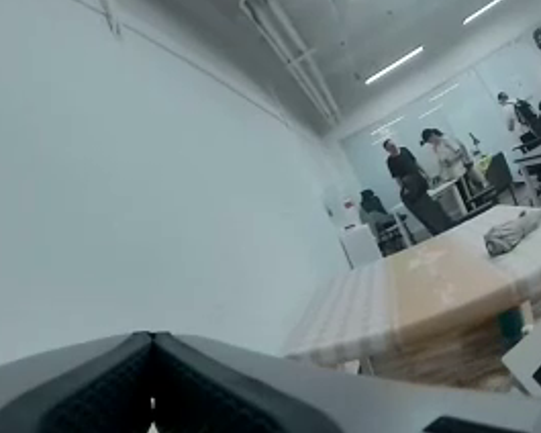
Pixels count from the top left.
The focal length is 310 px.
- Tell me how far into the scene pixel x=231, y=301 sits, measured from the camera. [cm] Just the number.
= 94.4
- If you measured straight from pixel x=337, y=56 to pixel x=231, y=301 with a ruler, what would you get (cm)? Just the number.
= 523.2
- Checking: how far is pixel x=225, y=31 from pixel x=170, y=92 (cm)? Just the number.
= 232.6
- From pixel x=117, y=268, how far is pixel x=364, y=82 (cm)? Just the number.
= 671.5
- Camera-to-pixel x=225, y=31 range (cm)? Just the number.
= 298.8
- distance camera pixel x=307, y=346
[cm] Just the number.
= 95.8
